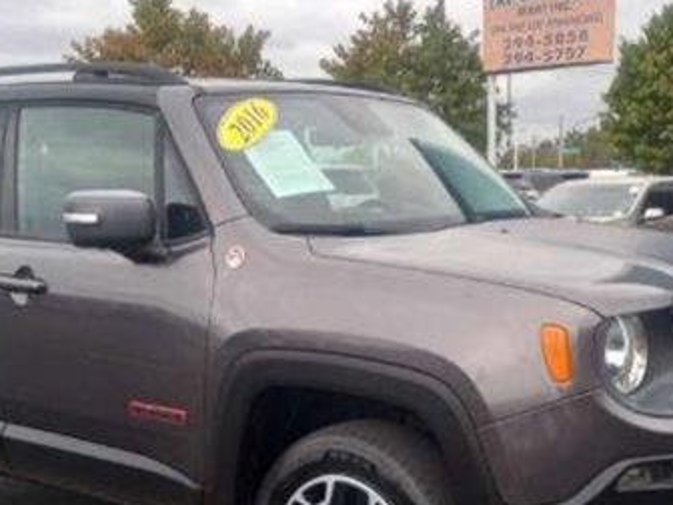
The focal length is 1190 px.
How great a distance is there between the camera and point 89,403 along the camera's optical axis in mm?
3986

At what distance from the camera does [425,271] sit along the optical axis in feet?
10.9

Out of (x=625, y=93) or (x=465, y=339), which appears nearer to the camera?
(x=465, y=339)

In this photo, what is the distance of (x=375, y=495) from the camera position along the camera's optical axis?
3.26 m

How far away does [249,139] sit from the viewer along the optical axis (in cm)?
398

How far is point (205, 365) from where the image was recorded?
363 cm

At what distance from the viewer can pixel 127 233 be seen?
3.67m

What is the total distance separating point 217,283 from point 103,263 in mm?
514

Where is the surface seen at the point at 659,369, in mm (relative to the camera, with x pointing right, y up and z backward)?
(880, -319, -3183)

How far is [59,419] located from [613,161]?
40.0 metres

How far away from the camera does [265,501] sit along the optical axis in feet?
11.6

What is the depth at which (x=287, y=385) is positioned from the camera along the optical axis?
11.3ft

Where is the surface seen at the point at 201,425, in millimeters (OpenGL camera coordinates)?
(-408, -526, -3657)

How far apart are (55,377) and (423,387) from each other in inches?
59.7

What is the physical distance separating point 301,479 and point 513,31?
900 inches

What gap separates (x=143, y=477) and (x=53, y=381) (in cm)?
50

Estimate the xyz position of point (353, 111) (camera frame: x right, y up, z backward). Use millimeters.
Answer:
(65, 519, -4425)

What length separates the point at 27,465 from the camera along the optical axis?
4.29 metres

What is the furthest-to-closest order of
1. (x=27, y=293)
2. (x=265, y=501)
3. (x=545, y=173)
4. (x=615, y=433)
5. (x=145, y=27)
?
(x=145, y=27)
(x=545, y=173)
(x=27, y=293)
(x=265, y=501)
(x=615, y=433)

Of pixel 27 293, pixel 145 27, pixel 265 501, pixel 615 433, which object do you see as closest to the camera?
pixel 615 433

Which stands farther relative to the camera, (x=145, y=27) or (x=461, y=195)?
(x=145, y=27)

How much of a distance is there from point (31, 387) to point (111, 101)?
1022mm

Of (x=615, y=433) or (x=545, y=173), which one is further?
(x=545, y=173)
